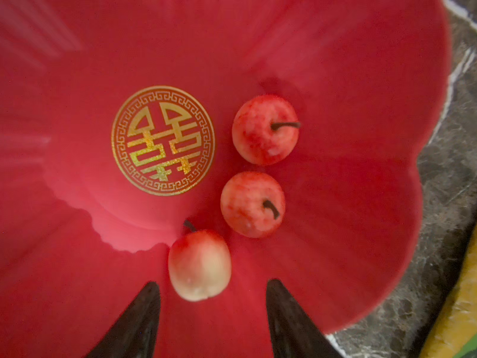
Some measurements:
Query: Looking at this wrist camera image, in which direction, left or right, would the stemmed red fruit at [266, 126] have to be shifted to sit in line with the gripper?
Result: left
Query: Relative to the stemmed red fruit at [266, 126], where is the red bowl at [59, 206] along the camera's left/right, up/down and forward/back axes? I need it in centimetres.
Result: 11.2 centimeters to the left; 3.9 centimeters down; 1.4 centimeters forward
